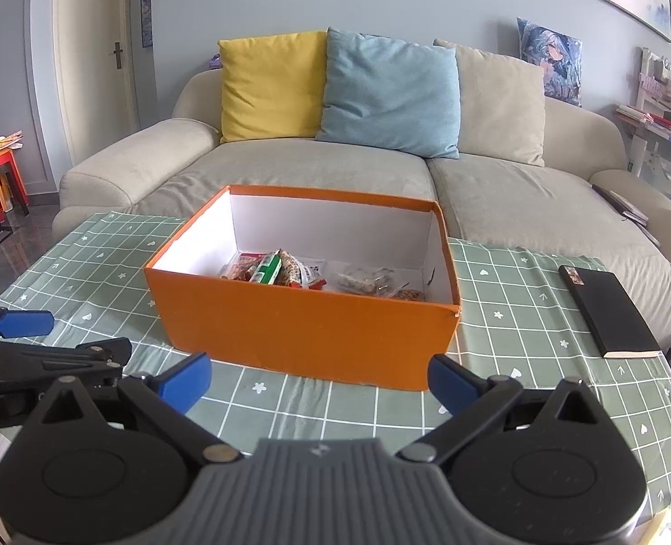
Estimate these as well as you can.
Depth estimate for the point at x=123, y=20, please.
176.4cm.
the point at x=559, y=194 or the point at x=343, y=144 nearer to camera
The point at x=559, y=194.
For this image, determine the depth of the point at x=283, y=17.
109.1cm.
